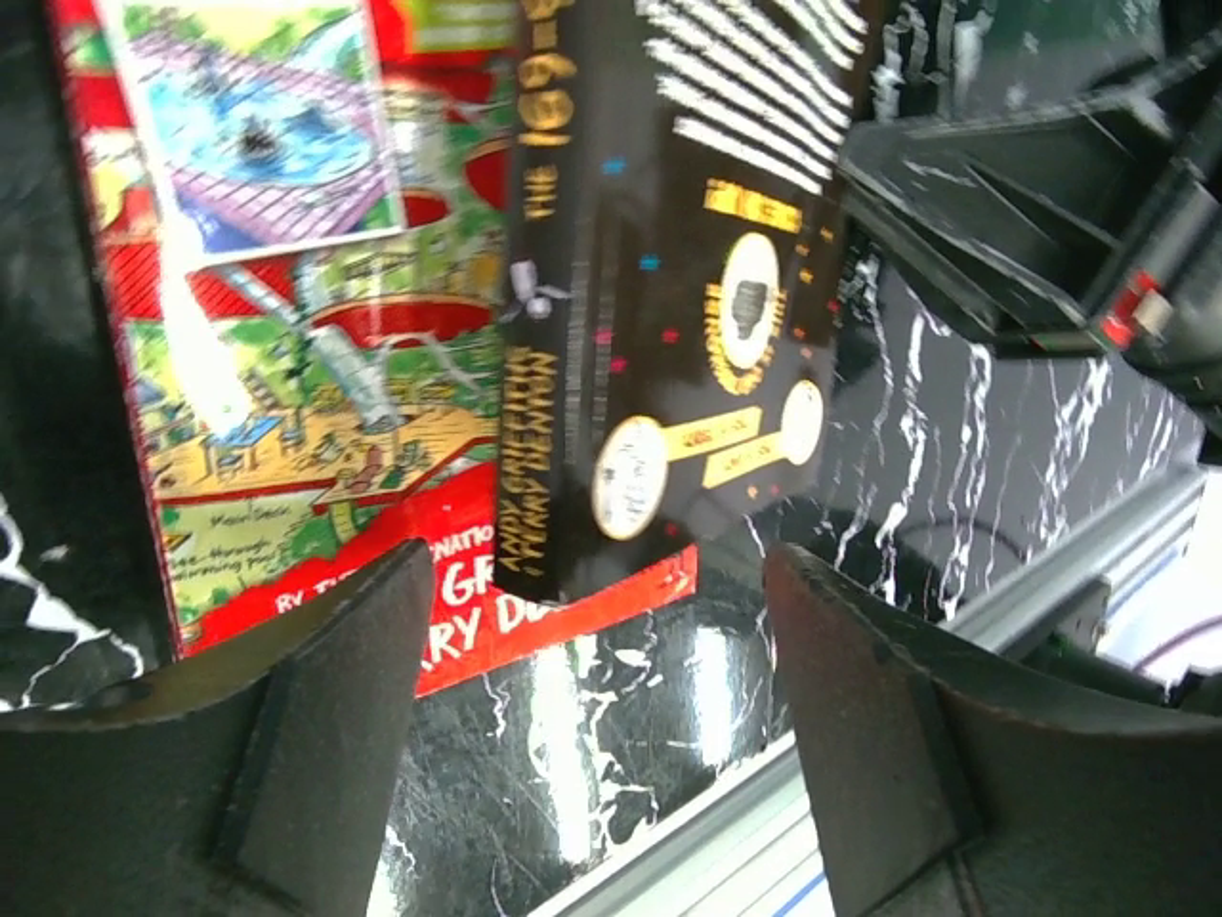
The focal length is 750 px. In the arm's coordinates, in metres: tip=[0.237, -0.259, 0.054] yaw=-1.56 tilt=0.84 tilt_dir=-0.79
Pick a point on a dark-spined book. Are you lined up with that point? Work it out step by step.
Dark-spined book: pixel (669, 316)
Spot straight below the gripper: (604, 562)
Offset right in the image ≈ 0.010 m
Offset up in the image ≈ 0.049 m
Image right, in the arm's axes = (cos(yaw), sin(yaw)) = (cos(-1.56), sin(-1.56)) = (0.011, -1.000)
Image up, in the arm's axes = (-sin(yaw), cos(yaw)) = (1.000, 0.011)
Move = offset right · image right + offset up · image up = 0.010 · (0.011, -1.000) + 0.049 · (1.000, 0.011) = (0.049, -0.009) m
New position = tip + move = (0.237, -0.259) + (0.049, -0.009) = (0.286, -0.268) m
Distance to move = √(0.049² + (-0.009)²) = 0.050 m
Lined up (within 0.02 m)? 0.050 ≥ 0.02, so no
